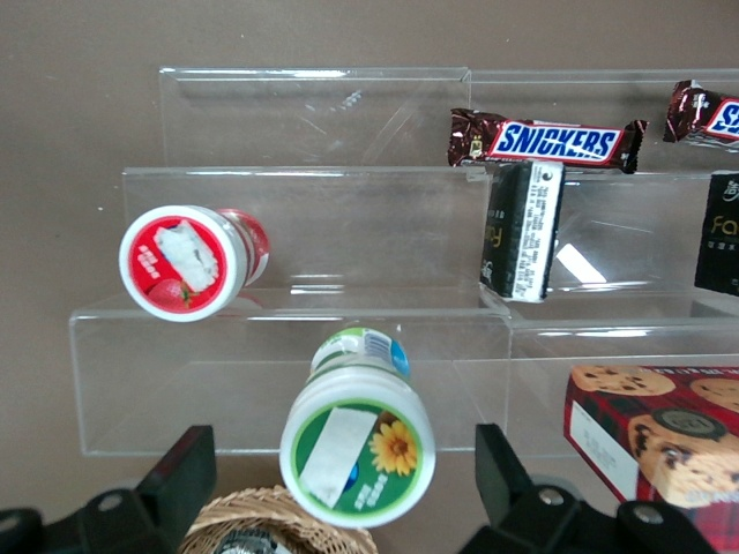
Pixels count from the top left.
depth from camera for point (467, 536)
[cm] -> The camera is 41.4 centimeters from point (467, 536).
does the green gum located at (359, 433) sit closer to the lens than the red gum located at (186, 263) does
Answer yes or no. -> Yes
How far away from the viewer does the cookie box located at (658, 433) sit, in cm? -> 17.1 centimeters from the camera.
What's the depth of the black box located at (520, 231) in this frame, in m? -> The black box located at (520, 231) sits about 0.235 meters away.
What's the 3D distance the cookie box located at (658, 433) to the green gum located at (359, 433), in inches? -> 4.6 inches or so.
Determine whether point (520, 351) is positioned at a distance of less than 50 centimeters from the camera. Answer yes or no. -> Yes
